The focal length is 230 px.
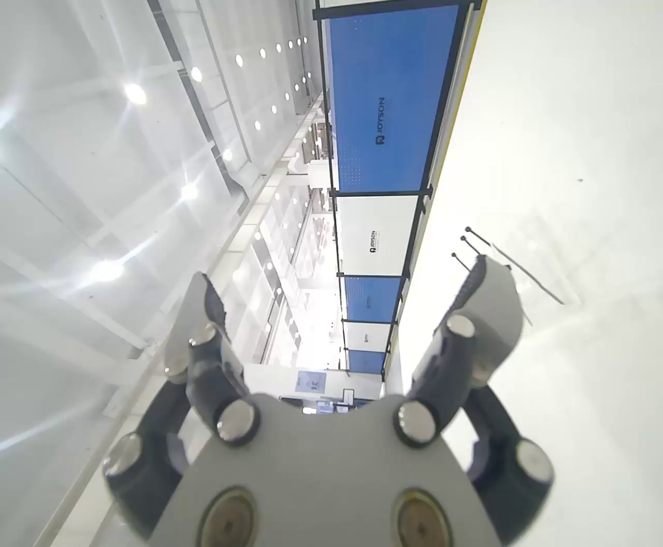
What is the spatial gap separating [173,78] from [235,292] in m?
3.353

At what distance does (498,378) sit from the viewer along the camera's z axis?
0.263 metres

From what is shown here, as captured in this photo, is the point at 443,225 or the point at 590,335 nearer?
the point at 590,335

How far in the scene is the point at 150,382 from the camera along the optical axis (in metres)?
3.075

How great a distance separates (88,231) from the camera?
95.25 inches

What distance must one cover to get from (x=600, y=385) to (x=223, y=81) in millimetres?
5116

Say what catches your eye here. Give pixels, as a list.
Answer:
- zip ties (478, 237)

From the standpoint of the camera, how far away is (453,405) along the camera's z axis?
0.063m

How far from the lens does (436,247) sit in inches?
19.34

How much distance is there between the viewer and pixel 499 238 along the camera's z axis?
259 millimetres

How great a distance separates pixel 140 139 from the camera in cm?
277.5

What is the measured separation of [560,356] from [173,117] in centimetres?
430.8

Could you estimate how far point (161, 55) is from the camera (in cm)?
283.8

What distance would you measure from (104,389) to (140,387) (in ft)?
1.338

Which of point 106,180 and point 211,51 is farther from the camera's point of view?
point 211,51

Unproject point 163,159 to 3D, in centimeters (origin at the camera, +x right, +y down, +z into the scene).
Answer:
(-243.1, -129.1, 306.0)

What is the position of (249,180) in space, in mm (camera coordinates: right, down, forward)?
(-1948, -1531, 4598)

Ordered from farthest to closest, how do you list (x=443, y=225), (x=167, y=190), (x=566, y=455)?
(x=167, y=190) > (x=443, y=225) > (x=566, y=455)
